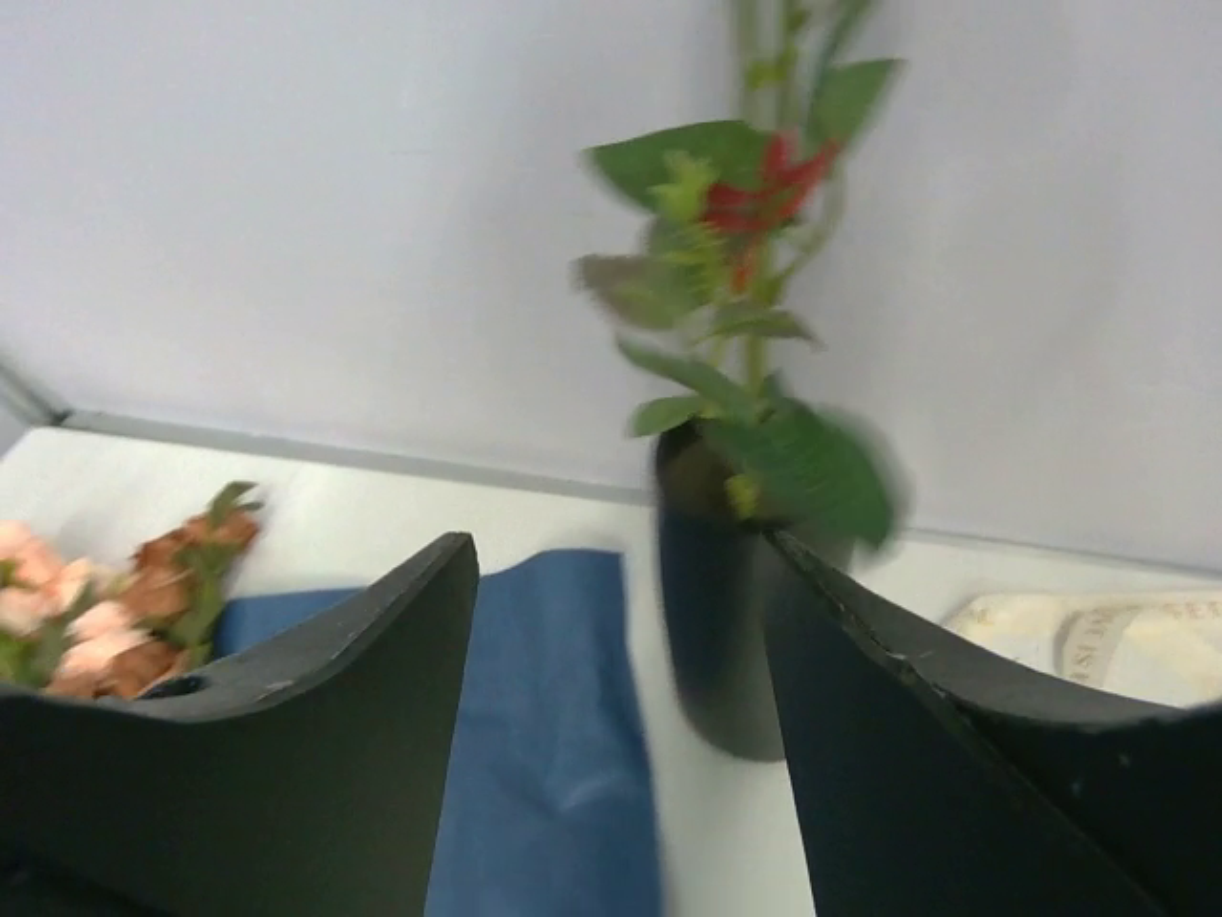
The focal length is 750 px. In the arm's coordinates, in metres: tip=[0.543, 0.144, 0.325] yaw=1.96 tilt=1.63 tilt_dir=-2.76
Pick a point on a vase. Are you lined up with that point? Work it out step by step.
Vase: pixel (713, 612)
Spot straight below the gripper: (733, 900)
Offset right in the image ~ 0.012 m (measured parallel to the ground, though from here the point appears left of the landing spot)
Offset up in the image ~ 0.073 m
Image right, in the arm's axes = (cos(yaw), sin(yaw)) = (cos(1.96), sin(1.96)) = (-0.379, 0.925)
Image up, in the arm's axes = (-sin(yaw), cos(yaw)) = (-0.925, -0.379)
Move = offset right * image right + offset up * image up = 0.012 * (-0.379, 0.925) + 0.073 * (-0.925, -0.379) = (-0.072, -0.017) m
New position = tip + move = (0.543, 0.144) + (-0.072, -0.017) = (0.471, 0.127) m
Distance to move = sqrt((-0.072)**2 + (-0.017)**2) = 0.074 m
Lined up (within 0.02 m)? 0.074 >= 0.02, so no
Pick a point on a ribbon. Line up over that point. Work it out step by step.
Ribbon: pixel (1089, 640)
Spot straight below the gripper: (733, 900)
Offset right in the image ~ 0.209 m
Offset up in the image ~ 0.116 m
Image right, in the arm's axes = (cos(yaw), sin(yaw)) = (cos(1.96), sin(1.96)) = (-0.379, 0.925)
Image up, in the arm's axes = (-sin(yaw), cos(yaw)) = (-0.925, -0.379)
Move = offset right * image right + offset up * image up = 0.209 * (-0.379, 0.925) + 0.116 * (-0.925, -0.379) = (-0.187, 0.149) m
New position = tip + move = (0.543, 0.144) + (-0.187, 0.149) = (0.356, 0.293) m
Distance to move = sqrt((-0.187)**2 + 0.149**2) = 0.239 m
Lined up before the move (within 0.02 m)? 0.239 >= 0.02, so no
